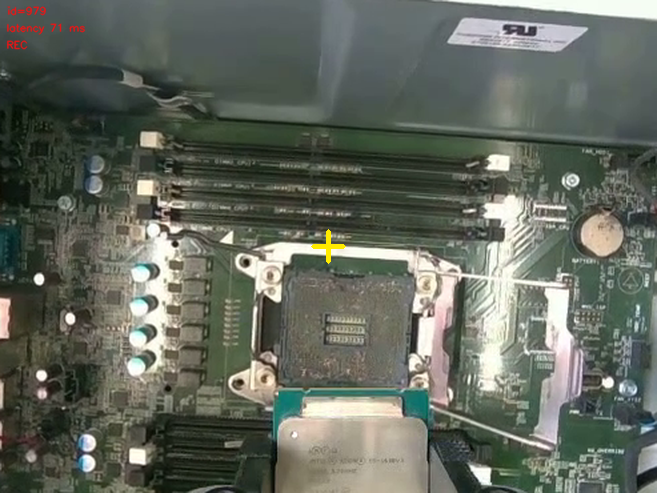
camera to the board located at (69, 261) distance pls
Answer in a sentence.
Measured from the camera, the board located at (69, 261) is 9.4 inches away.
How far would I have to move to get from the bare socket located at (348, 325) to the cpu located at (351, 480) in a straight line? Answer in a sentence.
In the real scene, the bare socket located at (348, 325) and the cpu located at (351, 480) are separated by 4.0 inches, point to point.
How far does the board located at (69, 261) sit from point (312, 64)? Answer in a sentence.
The board located at (69, 261) lies at a distance from point (312, 64) of about 5.9 inches.
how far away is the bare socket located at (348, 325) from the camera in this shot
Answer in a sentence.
From where the picture was taken, the bare socket located at (348, 325) is about 9.5 inches away.
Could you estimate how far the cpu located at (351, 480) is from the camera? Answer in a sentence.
The cpu located at (351, 480) appears at a camera distance of 5.6 inches.
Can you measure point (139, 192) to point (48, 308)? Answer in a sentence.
As the crow flies, point (139, 192) to point (48, 308) is 2.8 inches.
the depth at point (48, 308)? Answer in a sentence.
Point (48, 308) is at a depth of 9.4 inches.
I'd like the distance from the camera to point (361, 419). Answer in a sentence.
From the lens, point (361, 419) is about 5.6 inches away.
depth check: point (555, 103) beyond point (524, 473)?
No
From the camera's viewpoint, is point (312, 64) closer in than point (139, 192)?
Yes
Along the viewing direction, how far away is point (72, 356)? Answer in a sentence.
In this image, the depth of point (72, 356) is roughly 9.4 inches.
